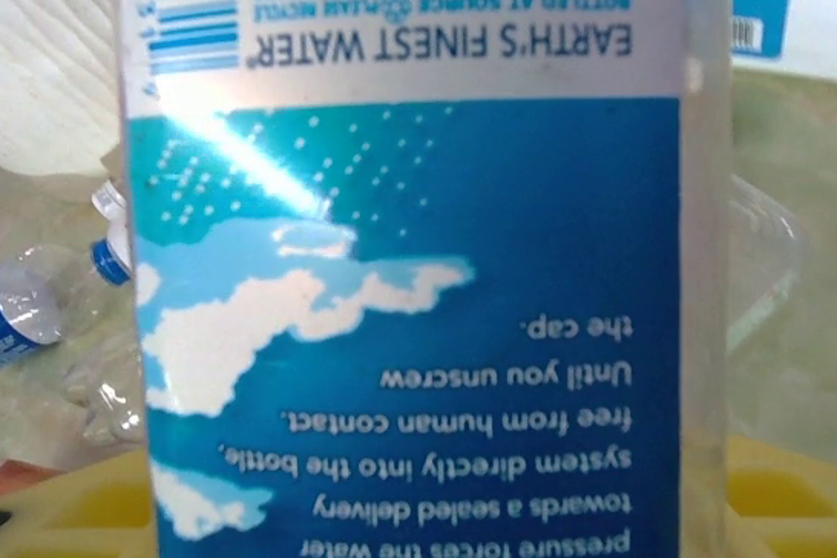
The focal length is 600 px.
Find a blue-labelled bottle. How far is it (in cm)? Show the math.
Pixel: (43, 296)
Opposite edges: (6, 260), (46, 345)
Size in the image = √((46 - 6)² + (345 - 260)²) = 94 px
Real size ≈ 5.7 cm
Depth = focal length × real size / size in the image = 600 × 5.7 / 94 = 36.4 cm
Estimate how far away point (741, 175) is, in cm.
28.4
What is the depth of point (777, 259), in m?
0.257
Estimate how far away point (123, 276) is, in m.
0.369
